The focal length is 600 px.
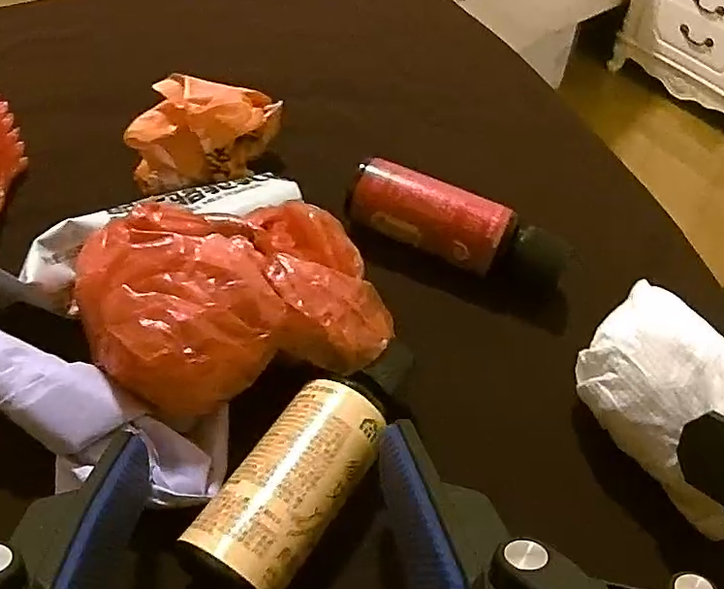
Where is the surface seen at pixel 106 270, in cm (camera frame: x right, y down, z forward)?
(-5.4, -0.5, 11.8)

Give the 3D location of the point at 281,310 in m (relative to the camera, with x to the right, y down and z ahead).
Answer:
(-0.017, 0.004, 0.128)

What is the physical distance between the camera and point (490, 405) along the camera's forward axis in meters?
0.157

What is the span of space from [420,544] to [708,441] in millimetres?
75

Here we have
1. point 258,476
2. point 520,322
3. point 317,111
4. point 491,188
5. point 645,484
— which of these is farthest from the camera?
point 317,111

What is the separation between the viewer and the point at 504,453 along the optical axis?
147 mm

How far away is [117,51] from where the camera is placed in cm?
27.0

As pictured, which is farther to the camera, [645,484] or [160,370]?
[645,484]

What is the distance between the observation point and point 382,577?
0.121 m

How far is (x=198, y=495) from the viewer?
4.50 inches

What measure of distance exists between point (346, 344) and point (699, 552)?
0.373 ft

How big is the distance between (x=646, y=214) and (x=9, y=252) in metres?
0.243

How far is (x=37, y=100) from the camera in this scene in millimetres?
233

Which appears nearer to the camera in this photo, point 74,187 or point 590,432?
point 590,432

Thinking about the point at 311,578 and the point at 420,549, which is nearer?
the point at 420,549

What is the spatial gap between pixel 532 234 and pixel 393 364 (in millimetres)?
67

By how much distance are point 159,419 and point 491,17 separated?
3.616ft

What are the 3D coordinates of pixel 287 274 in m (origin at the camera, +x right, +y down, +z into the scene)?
(-0.017, -0.005, 0.132)

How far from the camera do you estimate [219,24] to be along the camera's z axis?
0.994 ft

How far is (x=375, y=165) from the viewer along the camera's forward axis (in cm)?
18.6

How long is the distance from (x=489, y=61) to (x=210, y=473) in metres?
0.271

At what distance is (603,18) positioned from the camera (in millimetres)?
1838

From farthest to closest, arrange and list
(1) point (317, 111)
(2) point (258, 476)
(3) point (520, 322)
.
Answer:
(1) point (317, 111), (3) point (520, 322), (2) point (258, 476)
